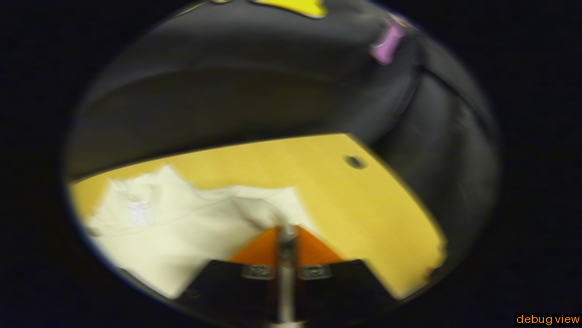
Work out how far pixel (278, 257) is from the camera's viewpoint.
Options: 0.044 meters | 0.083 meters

0.083 meters

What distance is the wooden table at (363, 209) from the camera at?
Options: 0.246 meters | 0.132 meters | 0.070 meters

0.246 meters

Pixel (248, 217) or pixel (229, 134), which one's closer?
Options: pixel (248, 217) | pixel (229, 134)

pixel (248, 217)

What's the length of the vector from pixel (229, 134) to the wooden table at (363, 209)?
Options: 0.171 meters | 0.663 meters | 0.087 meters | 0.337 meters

0.337 meters

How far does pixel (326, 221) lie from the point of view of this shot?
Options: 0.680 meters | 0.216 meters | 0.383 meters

0.216 meters

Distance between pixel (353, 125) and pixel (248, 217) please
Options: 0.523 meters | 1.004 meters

0.523 meters

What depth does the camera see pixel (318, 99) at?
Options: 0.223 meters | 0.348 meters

0.348 meters

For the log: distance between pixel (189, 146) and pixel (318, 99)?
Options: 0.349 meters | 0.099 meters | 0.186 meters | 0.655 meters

0.349 meters

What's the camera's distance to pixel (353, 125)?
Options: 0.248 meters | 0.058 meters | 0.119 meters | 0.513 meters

0.513 meters

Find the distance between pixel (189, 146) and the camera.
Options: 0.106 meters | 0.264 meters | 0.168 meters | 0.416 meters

0.264 meters

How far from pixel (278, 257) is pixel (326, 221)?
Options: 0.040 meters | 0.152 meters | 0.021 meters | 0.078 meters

0.152 meters

